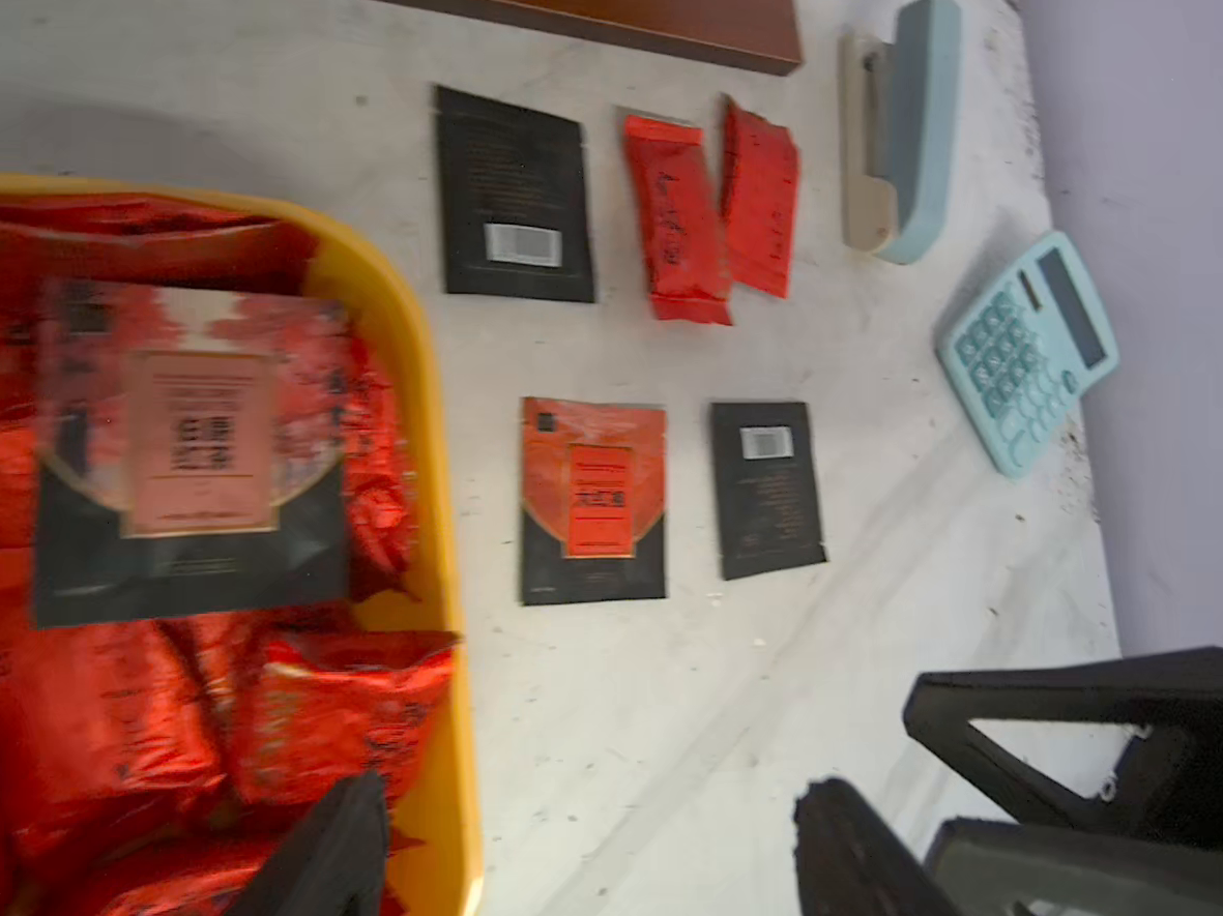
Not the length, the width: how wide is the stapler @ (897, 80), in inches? Around 2.7 in.
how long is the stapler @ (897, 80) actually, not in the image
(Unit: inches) Around 5.9 in.
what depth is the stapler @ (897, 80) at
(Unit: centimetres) Around 43.9 cm.
